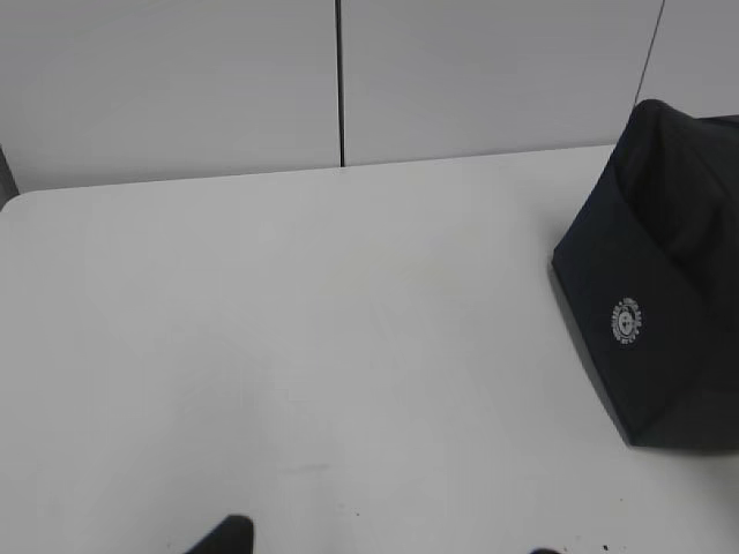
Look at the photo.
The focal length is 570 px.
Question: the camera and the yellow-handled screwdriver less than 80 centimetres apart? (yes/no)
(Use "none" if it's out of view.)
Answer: none

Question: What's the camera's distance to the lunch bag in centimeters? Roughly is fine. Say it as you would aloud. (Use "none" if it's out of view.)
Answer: Thirty-eight centimetres.

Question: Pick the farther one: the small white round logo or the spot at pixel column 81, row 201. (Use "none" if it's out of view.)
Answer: The spot at pixel column 81, row 201.

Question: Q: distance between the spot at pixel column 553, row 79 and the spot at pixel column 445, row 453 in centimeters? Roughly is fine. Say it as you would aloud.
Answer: Forty-seven centimetres.

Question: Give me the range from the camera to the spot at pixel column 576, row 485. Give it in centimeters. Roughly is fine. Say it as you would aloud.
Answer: Thirty-nine centimetres.

